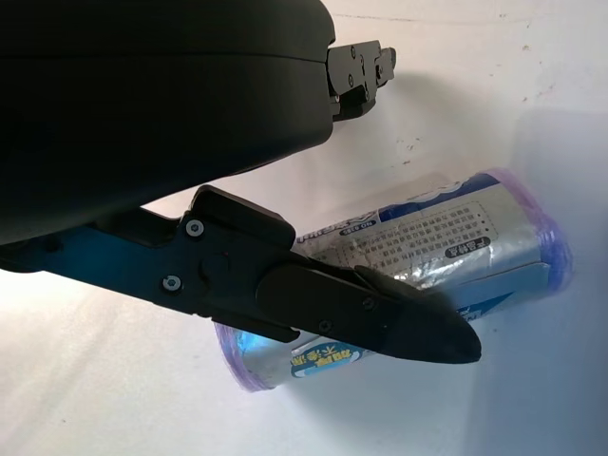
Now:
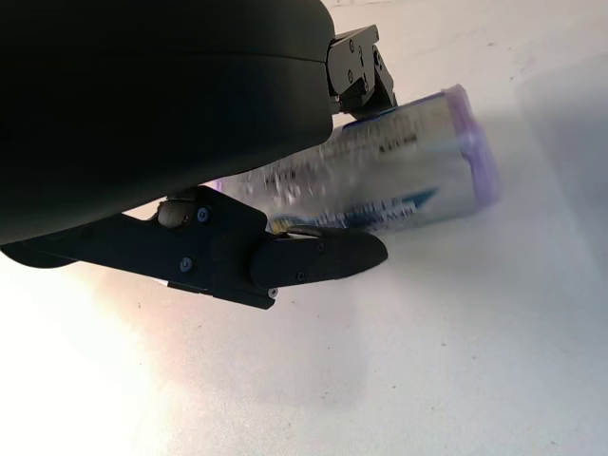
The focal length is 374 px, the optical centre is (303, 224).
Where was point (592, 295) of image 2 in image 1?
[493, 382]
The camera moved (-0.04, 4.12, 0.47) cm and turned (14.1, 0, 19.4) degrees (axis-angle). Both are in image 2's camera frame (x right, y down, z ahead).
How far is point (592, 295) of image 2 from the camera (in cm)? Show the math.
Match in image 1: (493, 382)
Lens distortion: small
Corrected for the turn = (493, 382) rotated by (-14.1, 0, -19.4) degrees = (580, 416)
Parallax in y = 416 - 295 = 121 px
Pixels from centre = 416 - 224 = 192 px
Depth = (focal length × move down - pixels from centre × move ahead) / parallax = (374 × 4.12 - 192 × 0.47) / 121 = (1540.88 - 90.24) / 121 = 1450.64 / 121 = 12.0 cm
